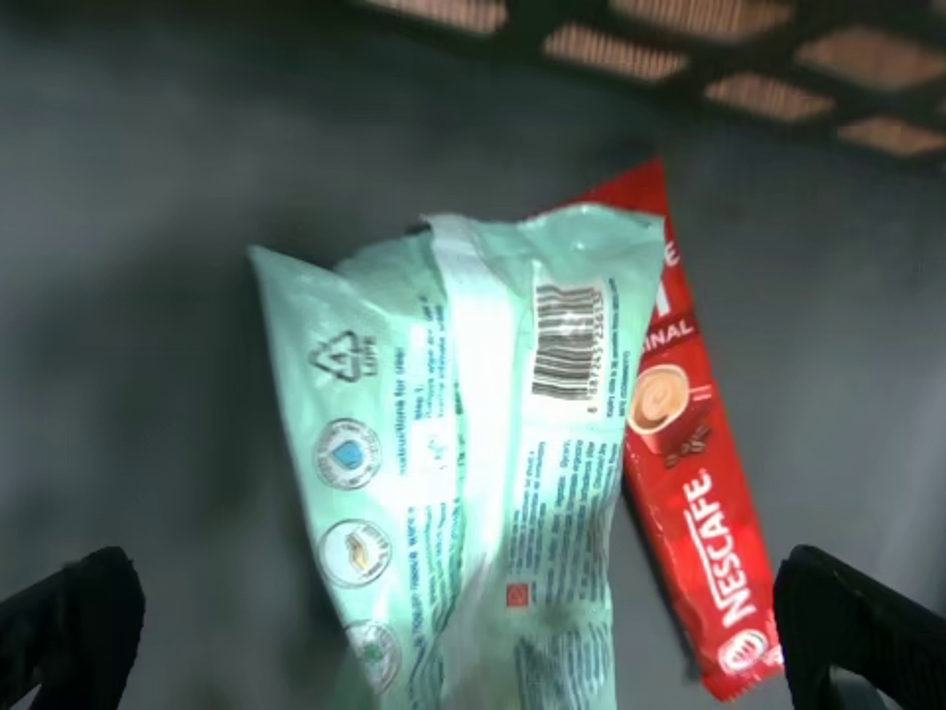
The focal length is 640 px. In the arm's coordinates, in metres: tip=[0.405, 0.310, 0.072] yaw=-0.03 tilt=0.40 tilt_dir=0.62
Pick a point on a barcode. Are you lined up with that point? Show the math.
Barcode: pixel (566, 306)
Where the gripper would land: (413, 511)
Offset right in the picture ≈ 0.032 m
Offset up in the picture ≈ 0.036 m
Picture right, in the arm's axes = (cos(yaw), sin(yaw)) = (cos(-0.03), sin(-0.03)) = (1.000, -0.030)
Picture up, in the arm's axes = (-sin(yaw), cos(yaw)) = (0.030, 1.000)
Move = offset right × picture right + offset up × picture up = 0.032 × (1.000, -0.030) + 0.036 × (0.030, 1.000) = (0.033, 0.035) m
Target = tip + move = (0.405, 0.310) + (0.033, 0.035) = (0.438, 0.345) m
Distance to move = √(0.033² + 0.035²) = 0.048 m
Lined up (within 0.02 m)? 0.048 ≥ 0.02, so no
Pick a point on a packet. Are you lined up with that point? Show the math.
Packet: pixel (456, 346)
Where the gripper would land: (413, 511)
Offset right in the picture ≈ 0.008 m
Offset up in the picture ≈ 0.030 m
Picture right, in the arm's axes = (cos(yaw), sin(yaw)) = (cos(-0.03), sin(-0.03)) = (1.000, -0.030)
Picture up, in the arm's axes = (-sin(yaw), cos(yaw)) = (0.030, 1.000)
Move = offset right × picture right + offset up × picture up = 0.008 × (1.000, -0.030) + 0.030 × (0.030, 1.000) = (0.009, 0.030) m
Target = tip + move = (0.405, 0.310) + (0.009, 0.030) = (0.414, 0.340) m
Distance to move = √(0.009² + 0.030²) = 0.031 m
Lined up (within 0.02 m)? 0.031 ≥ 0.02, so no
